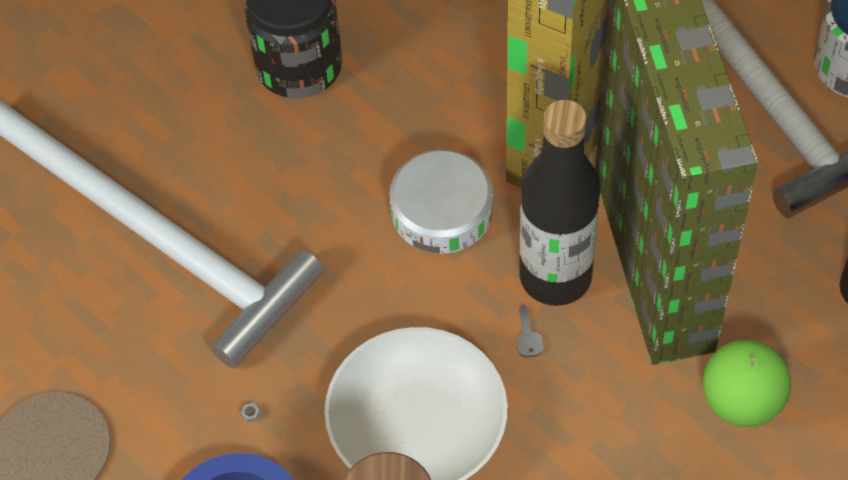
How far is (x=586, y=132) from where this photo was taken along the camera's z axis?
5.123ft

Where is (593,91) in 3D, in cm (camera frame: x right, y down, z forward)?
(13.6, -11.9, 152.3)

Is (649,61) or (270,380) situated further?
(270,380)

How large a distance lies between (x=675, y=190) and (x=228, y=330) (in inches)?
16.04

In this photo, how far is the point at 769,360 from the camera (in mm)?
1445

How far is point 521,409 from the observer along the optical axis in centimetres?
149.7

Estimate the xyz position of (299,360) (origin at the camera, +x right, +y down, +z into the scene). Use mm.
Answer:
(-100, 97, 1525)

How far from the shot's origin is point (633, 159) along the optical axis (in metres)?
1.421

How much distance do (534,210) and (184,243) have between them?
1.009 feet

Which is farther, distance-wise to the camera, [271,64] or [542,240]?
[271,64]

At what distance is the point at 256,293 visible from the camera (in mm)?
1528

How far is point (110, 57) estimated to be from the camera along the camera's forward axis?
1.681 m

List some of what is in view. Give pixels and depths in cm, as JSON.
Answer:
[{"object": "bowl", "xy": [418, 402], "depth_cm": 149.9}, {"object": "box", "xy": [672, 171], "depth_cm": 129.4}]

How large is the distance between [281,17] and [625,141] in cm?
31.9

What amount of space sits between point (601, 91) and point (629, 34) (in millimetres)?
206

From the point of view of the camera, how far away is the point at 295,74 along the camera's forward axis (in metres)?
1.614

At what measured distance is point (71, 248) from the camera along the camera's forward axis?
5.197 ft
